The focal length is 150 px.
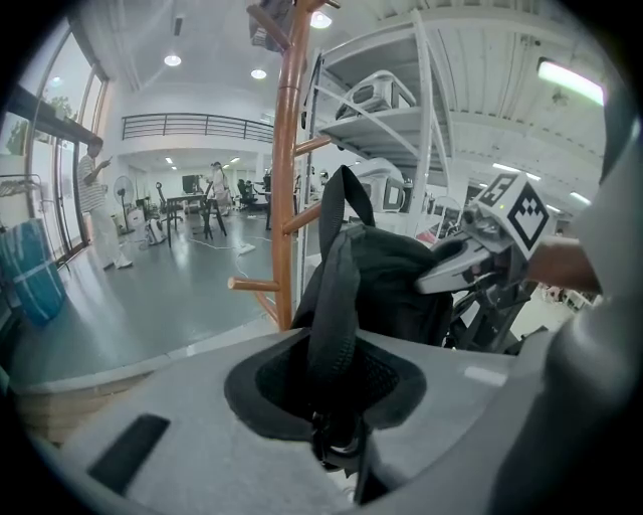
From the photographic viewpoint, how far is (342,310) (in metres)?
0.093

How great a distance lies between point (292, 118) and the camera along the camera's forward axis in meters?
0.158

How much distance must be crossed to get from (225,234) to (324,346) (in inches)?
113.28

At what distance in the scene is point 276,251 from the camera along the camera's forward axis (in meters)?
0.226

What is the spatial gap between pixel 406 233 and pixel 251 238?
2.360m

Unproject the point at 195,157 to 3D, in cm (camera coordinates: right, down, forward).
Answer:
(-414.6, -315.7, 360.1)

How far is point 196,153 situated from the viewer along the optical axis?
3.572 meters

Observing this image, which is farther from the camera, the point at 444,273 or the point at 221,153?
the point at 221,153

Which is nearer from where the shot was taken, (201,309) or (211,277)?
(201,309)

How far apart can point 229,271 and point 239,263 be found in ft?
0.639

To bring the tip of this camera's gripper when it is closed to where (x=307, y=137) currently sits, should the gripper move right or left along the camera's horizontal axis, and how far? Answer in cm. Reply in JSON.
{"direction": "left", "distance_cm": 8.1}

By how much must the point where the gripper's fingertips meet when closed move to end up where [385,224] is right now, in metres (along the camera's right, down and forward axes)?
(0.229, -0.161, 0.427)

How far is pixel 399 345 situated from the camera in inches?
2.98

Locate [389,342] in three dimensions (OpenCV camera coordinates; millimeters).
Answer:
(41, 55, 81)

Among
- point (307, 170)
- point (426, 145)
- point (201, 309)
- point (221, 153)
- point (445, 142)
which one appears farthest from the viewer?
point (221, 153)

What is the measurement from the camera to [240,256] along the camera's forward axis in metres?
1.726

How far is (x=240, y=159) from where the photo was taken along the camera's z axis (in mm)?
4604

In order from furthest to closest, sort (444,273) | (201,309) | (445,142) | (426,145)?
(445,142), (201,309), (426,145), (444,273)

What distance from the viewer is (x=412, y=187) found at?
79.2 cm

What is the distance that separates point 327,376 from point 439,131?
2.764 feet

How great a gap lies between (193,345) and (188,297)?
520 mm

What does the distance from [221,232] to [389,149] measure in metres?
2.867

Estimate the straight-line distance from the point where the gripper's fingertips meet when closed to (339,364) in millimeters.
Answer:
32

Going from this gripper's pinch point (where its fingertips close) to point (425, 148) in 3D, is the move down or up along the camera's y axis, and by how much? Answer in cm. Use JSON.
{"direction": "up", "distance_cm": 38.4}

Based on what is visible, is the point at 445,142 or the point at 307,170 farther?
the point at 445,142

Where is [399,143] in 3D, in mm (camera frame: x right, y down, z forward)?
(459, -653, 724)

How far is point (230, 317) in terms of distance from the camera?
90.6cm
